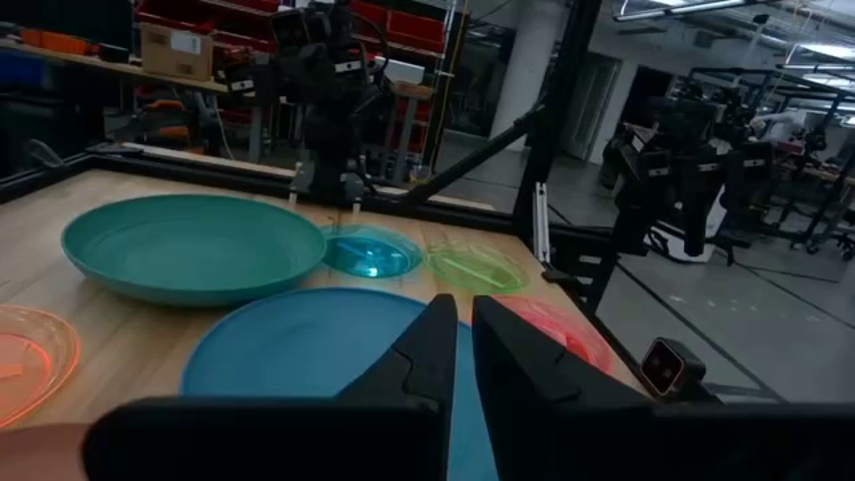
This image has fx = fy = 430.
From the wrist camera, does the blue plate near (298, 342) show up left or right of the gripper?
Left
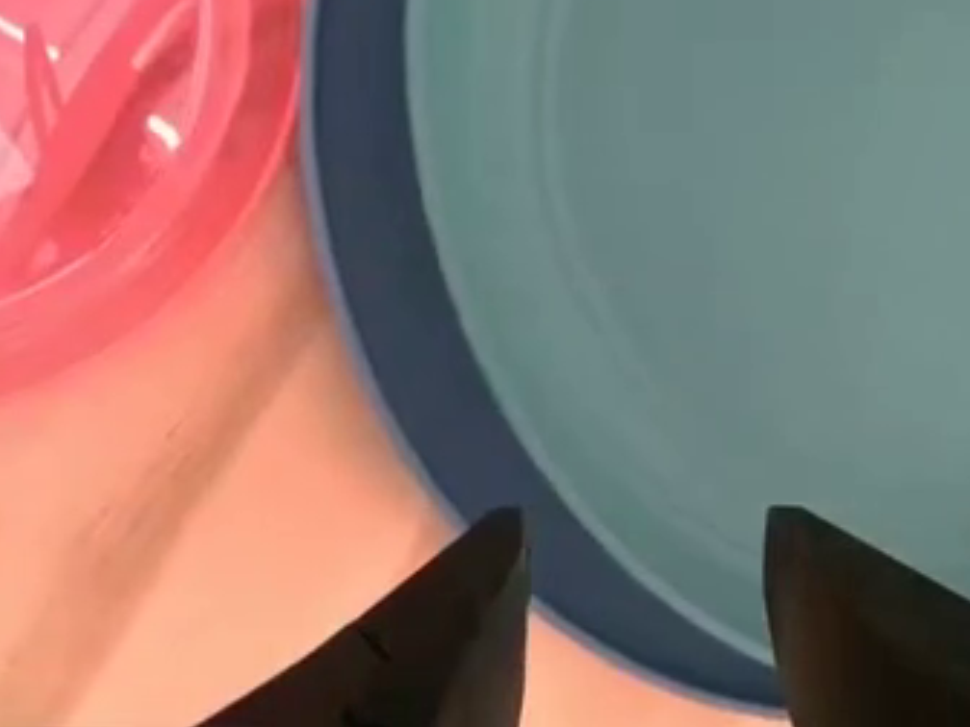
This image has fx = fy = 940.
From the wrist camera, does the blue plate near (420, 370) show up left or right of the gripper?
Left
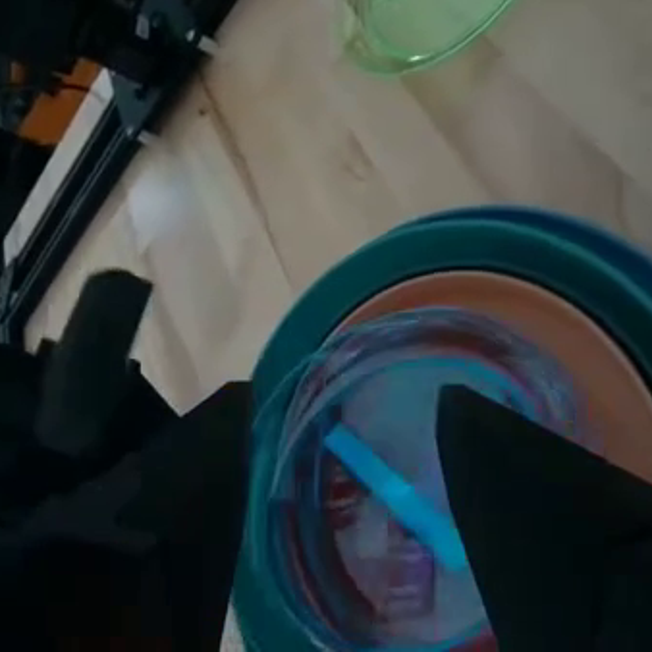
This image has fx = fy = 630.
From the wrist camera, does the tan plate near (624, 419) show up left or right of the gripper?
Right
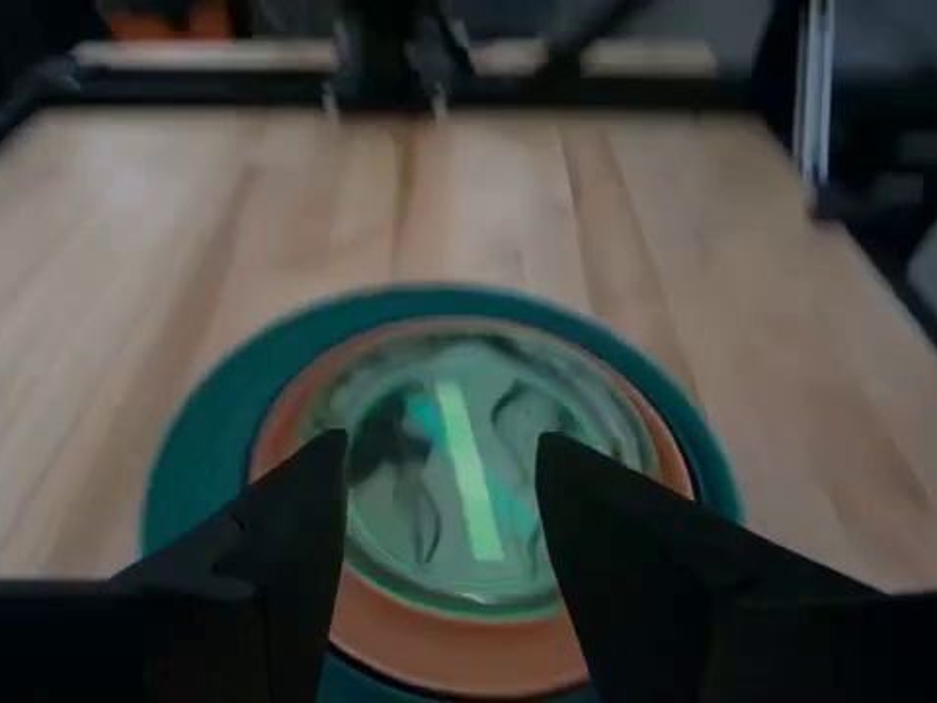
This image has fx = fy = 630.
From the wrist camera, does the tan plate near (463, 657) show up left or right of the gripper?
Right
